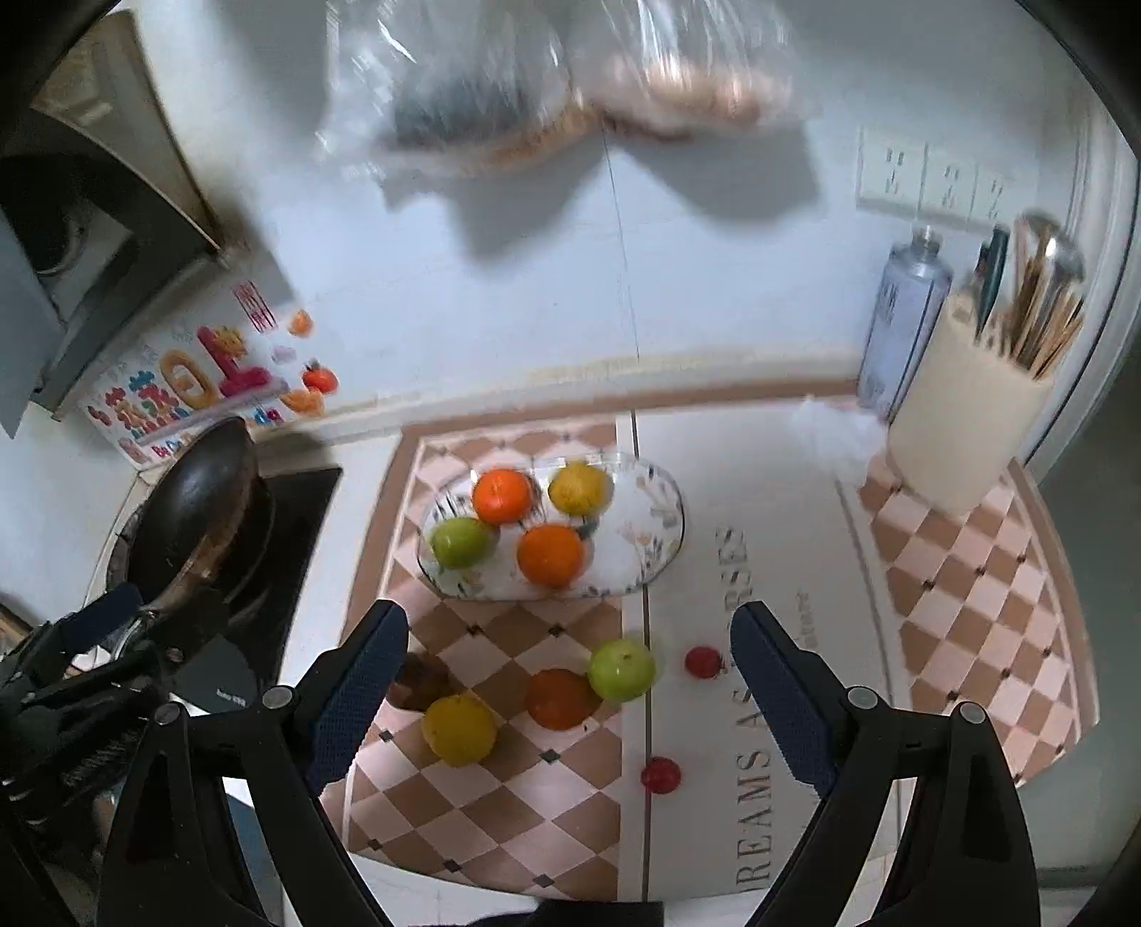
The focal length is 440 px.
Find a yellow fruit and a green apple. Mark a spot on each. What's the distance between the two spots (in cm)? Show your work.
Yellow fruit: pixel (580, 487), depth ~ 42.0 cm
Green apple: pixel (462, 543), depth ~ 41.5 cm
Offset across the image ~ 12.5 cm
Depth offset = 42.0 - 41.5 = 0.5 cm
Distance = sqrt(offset across the image**2 + depth offset**2) = sqrt(12.5**2 + 0.5**2) = 12.5 cm
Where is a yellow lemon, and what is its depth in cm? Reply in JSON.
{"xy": [461, 729], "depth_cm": 30.1}
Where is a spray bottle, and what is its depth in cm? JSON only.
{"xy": [903, 314], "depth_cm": 34.3}
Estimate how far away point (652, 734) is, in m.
0.320
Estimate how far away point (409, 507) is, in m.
0.521
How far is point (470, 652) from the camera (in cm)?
39.4
